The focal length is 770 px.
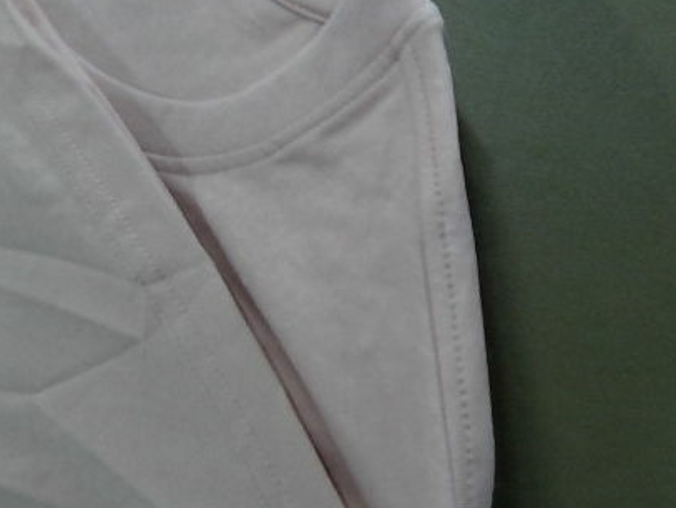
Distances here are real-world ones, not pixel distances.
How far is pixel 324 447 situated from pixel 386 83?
0.329 feet

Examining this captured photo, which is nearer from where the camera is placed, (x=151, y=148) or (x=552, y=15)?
(x=552, y=15)

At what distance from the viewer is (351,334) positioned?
8.03 inches

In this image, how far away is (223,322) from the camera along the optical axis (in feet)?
0.718

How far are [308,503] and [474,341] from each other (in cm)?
6.4

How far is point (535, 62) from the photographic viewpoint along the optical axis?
0.671 ft

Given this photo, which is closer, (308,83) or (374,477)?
(374,477)

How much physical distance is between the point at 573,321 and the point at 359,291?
57mm

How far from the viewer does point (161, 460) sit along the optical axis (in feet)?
0.729

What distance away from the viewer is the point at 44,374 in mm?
231

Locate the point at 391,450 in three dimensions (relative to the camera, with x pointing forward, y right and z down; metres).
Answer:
(0.194, 0.013, 0.049)

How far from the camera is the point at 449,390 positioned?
18.5 centimetres

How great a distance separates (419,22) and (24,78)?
119mm

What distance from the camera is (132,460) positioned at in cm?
22.4

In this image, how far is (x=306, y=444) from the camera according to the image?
0.680 feet

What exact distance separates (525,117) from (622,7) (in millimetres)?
39

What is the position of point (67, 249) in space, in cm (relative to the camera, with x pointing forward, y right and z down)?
(23.0, -7.9, -0.1)

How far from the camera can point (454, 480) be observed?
180 millimetres

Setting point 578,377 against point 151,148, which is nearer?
point 578,377

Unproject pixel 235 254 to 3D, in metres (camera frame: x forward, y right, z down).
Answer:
(0.219, -0.029, 0.000)

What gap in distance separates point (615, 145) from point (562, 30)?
0.113ft
